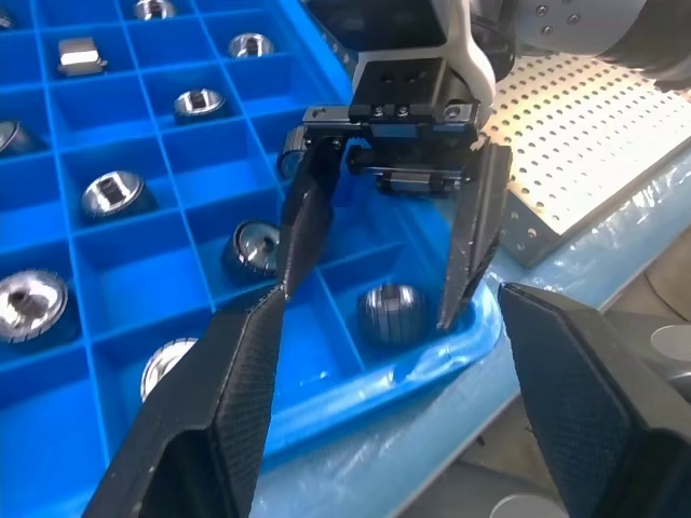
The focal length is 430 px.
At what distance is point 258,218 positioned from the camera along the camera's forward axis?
0.773 feet

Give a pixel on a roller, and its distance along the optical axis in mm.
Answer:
(384, 312), 203 mm

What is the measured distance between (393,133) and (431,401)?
138 millimetres

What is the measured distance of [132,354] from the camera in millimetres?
188

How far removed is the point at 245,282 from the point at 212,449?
0.154 m

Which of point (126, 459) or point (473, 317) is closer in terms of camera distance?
point (126, 459)

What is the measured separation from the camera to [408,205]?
208mm

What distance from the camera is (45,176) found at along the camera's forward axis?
8.71 inches

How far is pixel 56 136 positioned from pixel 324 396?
203mm

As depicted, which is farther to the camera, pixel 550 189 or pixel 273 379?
pixel 550 189

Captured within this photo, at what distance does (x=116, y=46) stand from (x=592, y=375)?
33.1 cm

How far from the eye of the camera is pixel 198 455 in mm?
60

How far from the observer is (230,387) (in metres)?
0.065

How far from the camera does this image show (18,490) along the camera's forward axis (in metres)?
0.167

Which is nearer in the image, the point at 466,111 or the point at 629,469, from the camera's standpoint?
the point at 629,469

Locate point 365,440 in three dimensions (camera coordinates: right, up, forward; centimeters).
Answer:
(1.0, -8.6, 20.6)

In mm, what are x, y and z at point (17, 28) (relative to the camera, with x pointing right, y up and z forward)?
(-221, 160, 279)

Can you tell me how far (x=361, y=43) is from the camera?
0.529ft
